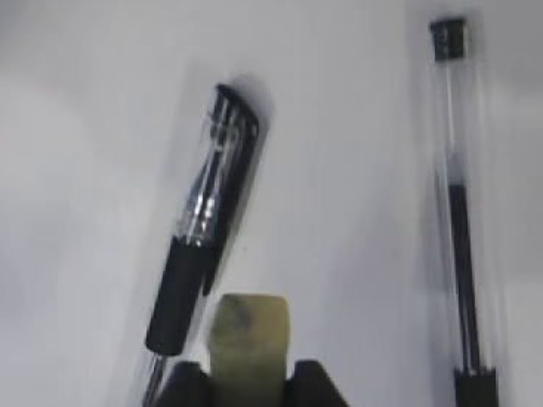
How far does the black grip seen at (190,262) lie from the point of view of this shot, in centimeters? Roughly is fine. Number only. 18
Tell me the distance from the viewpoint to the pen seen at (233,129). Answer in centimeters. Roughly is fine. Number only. 17
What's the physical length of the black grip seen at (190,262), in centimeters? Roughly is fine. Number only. 3
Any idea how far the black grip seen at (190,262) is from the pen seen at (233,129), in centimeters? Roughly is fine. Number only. 3
